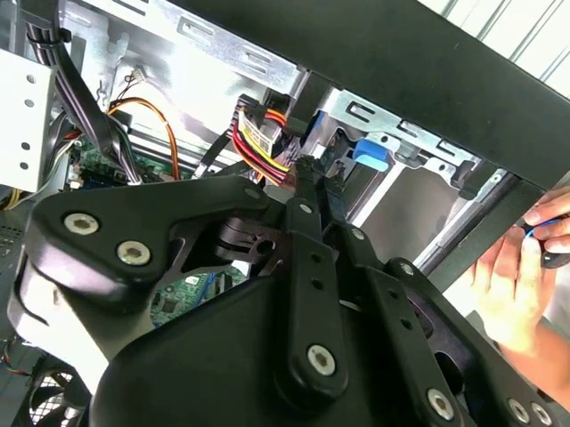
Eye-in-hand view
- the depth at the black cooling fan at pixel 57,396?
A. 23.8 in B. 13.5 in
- B.
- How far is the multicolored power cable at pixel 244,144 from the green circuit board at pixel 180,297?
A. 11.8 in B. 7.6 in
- A.
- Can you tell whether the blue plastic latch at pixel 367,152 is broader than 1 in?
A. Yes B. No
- B.
